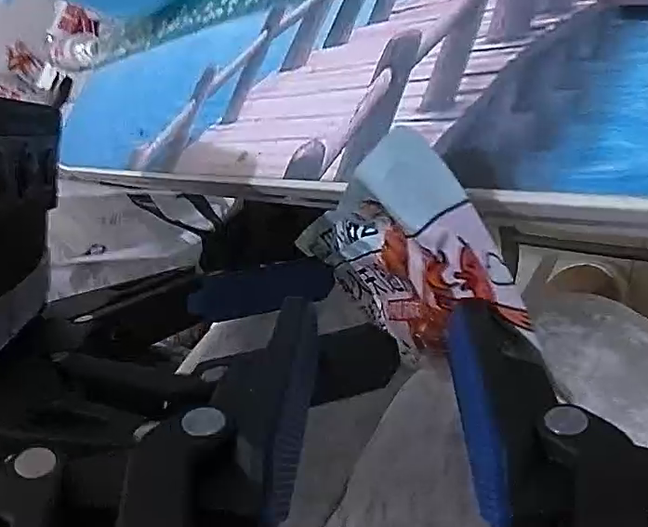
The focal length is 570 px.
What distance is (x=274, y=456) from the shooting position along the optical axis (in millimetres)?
81

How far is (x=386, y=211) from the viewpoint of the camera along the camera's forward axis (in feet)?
0.391

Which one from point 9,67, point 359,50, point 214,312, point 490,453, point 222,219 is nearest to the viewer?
point 490,453

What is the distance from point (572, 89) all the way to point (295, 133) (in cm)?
8.9

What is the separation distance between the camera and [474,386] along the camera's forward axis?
0.095 meters

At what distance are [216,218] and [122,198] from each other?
16.5 cm

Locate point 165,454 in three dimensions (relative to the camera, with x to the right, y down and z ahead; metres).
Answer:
(-0.023, 0.028, 0.077)

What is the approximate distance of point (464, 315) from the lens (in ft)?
0.367

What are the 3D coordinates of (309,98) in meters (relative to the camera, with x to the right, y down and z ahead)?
(-0.005, -0.051, 0.173)

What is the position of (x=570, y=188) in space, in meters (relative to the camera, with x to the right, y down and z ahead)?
(0.047, -0.013, 0.101)

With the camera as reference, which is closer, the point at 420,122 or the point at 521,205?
the point at 521,205

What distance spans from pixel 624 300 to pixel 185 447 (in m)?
0.615

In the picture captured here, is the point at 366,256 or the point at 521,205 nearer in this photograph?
the point at 521,205

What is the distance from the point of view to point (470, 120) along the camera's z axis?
0.408 feet

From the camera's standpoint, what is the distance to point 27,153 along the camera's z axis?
0.167 meters

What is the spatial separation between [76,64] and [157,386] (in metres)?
1.022

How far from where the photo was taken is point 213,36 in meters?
0.248

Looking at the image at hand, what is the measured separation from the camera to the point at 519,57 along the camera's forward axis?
0.393 feet

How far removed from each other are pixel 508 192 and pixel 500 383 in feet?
0.134

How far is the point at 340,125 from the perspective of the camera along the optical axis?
0.157m

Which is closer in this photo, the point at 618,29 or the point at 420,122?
the point at 618,29

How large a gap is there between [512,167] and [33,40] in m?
1.396

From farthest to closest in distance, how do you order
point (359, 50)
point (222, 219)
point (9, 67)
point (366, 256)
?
point (9, 67) > point (222, 219) > point (359, 50) > point (366, 256)
